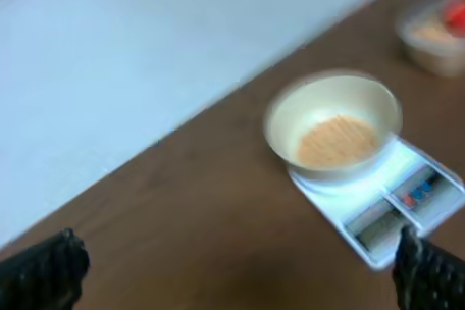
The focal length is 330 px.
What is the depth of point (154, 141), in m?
0.699
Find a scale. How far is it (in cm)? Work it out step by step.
Position in the image: (410, 192)
Edge pixels: (331, 223), (422, 151)
Apparent size = sqrt((422 - 331)**2 + (223 - 151)**2) = 116 px
Actual size ~ 15.6 cm
Distance = focal length * actual size / apparent size = 330 * 15.6 / 116 = 44.4 cm
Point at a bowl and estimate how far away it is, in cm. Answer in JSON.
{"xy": [338, 93], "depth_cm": 49.4}
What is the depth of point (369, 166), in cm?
40.5
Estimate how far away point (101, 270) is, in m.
0.522
